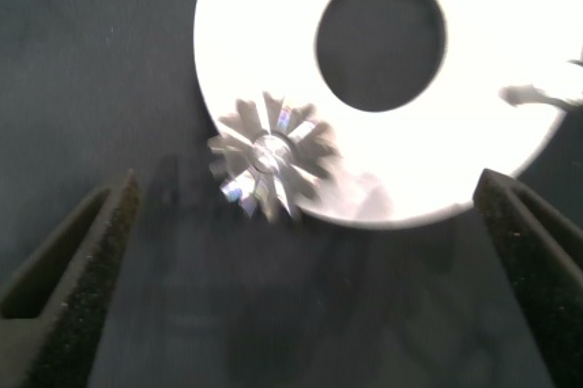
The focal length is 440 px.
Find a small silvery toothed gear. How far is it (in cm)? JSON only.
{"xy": [274, 146], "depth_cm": 14.1}
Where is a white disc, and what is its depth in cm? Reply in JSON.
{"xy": [418, 149], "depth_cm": 16.6}
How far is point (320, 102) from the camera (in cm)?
16.3
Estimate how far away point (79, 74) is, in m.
0.176
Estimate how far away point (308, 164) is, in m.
0.144
